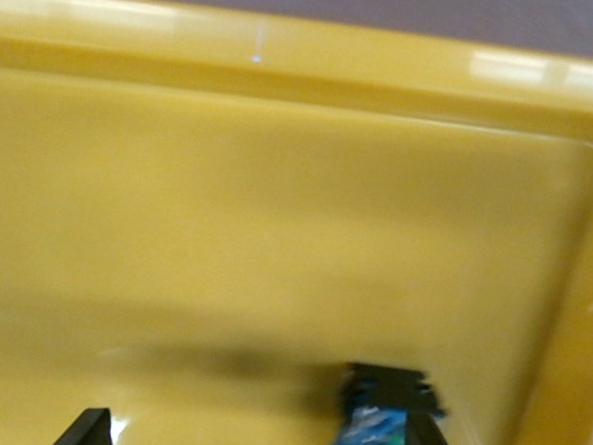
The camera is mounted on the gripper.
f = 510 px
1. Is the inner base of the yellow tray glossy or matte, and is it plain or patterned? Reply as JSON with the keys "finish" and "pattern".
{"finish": "glossy", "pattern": "plain"}
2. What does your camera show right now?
A slightly blurry view looking down into a shiny yellow tray, with dark gripper parts and something blue and shiny at the bottom edge, and a greyish surface beyond the rim.
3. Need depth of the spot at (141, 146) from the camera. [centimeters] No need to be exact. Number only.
17
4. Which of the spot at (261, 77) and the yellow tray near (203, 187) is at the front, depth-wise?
spot at (261, 77)
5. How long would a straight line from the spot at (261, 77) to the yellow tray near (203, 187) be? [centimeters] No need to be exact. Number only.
5
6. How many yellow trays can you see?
You can see one yellow tray.
